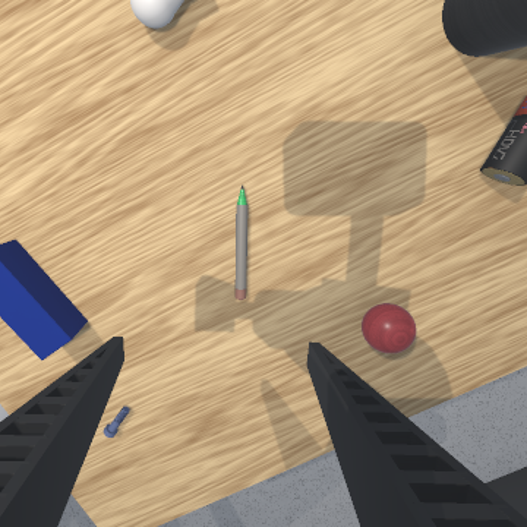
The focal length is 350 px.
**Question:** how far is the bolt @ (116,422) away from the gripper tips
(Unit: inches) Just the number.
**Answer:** 9.4

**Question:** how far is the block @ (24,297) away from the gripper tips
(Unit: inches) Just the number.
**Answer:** 7.7

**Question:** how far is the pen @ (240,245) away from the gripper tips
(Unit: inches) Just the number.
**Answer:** 6.1

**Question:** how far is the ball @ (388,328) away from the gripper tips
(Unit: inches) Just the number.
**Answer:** 7.5

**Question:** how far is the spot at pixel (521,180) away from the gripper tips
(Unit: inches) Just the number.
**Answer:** 10.9

